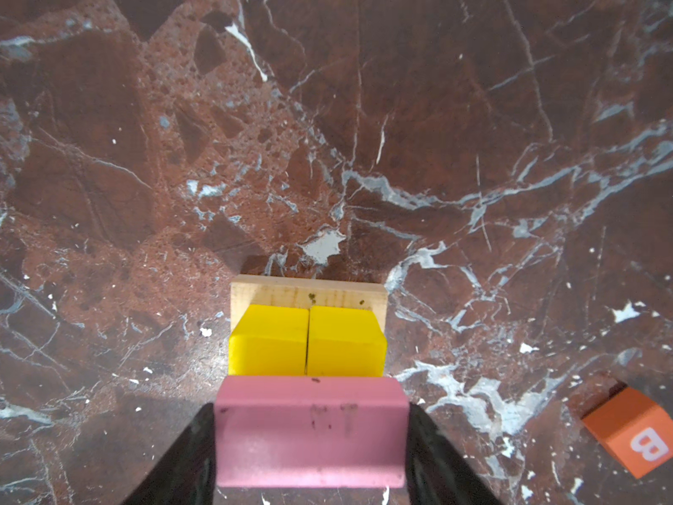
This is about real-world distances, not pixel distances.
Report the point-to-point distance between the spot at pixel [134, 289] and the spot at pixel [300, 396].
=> 4.5 inches
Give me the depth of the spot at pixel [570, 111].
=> 5.6 inches
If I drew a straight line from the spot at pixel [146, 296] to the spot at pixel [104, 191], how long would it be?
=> 2.2 inches
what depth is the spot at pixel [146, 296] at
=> 5.7 inches
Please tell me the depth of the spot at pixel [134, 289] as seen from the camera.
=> 5.7 inches
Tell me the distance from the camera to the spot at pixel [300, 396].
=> 3.5 inches
